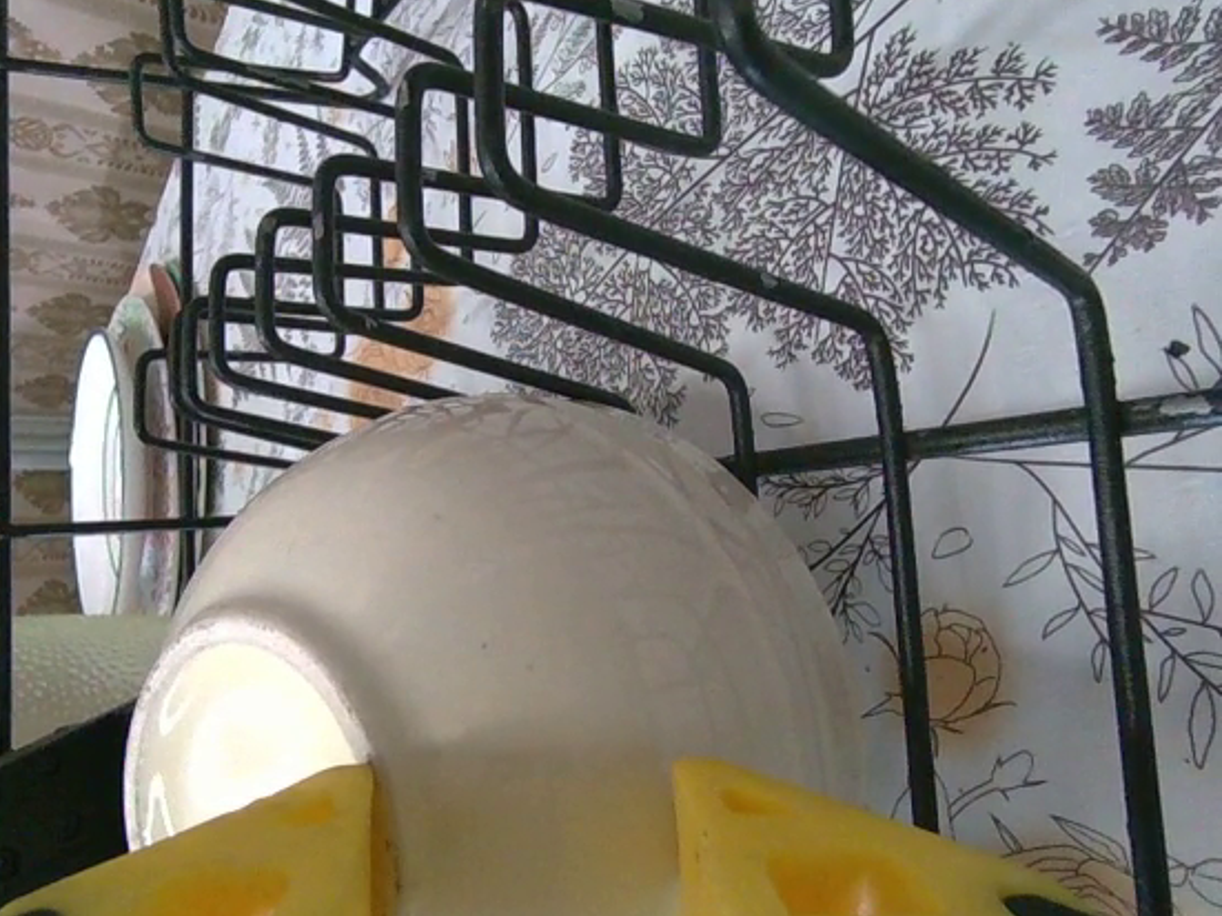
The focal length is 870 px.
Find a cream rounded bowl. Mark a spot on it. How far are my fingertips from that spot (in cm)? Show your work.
Where the fingertips would meet: at (529, 806), depth ~ 9.3 cm
Cream rounded bowl: at (515, 604), depth ~ 9.3 cm
Forward = object depth - fingertip depth = 9.3 - 9.3 = 0.0 cm
Right of the fingertips ~ -0.2 cm
Down from the fingertips ~ -2.2 cm
Straight-line distance = sqrt(forward**2 + right**2 + down**2) = sqrt(0.0**2 + (-0.2)**2 + (-2.2)**2) = 2.2 cm
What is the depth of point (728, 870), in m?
0.069
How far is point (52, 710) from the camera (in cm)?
32.5
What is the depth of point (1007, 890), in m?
0.063
